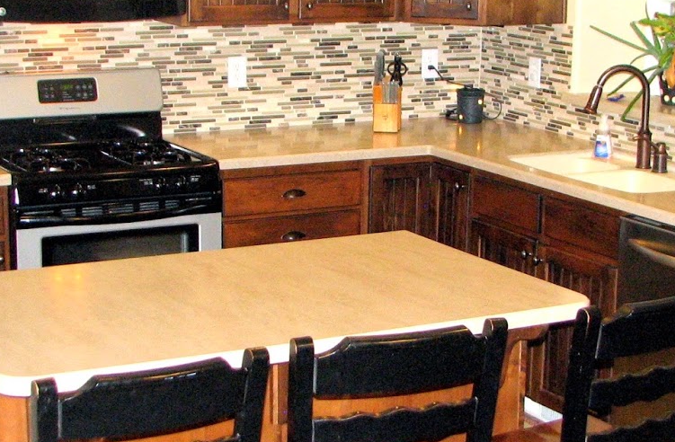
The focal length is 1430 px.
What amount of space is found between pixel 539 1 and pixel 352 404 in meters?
2.81

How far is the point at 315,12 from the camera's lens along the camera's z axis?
560cm

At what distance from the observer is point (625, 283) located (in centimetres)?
453

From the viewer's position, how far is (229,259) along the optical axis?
368cm

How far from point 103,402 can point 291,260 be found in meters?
1.33

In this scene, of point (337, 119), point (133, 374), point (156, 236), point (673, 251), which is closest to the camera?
point (133, 374)

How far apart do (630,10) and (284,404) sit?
3129 millimetres

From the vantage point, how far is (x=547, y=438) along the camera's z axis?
10.6ft

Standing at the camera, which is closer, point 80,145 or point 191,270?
point 191,270

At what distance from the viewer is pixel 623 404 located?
2841 millimetres

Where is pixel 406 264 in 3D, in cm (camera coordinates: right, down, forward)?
(18, 11, 363)

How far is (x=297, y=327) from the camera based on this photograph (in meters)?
3.03

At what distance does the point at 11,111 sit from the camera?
5.37m

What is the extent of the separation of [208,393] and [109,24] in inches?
132

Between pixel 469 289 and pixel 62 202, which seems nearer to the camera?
pixel 469 289

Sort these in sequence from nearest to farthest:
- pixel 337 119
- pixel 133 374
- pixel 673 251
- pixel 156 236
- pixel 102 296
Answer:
pixel 133 374
pixel 102 296
pixel 673 251
pixel 156 236
pixel 337 119

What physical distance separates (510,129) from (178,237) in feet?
5.21

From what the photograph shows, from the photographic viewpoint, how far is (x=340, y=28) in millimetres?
6009

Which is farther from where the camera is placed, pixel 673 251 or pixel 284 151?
pixel 284 151

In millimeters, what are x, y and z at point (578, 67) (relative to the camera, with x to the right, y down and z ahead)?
(966, -614, 5679)

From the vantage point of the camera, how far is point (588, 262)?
15.7 ft

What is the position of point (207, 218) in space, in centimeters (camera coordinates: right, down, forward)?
(-47, -1, 516)

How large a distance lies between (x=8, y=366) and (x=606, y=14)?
11.7ft
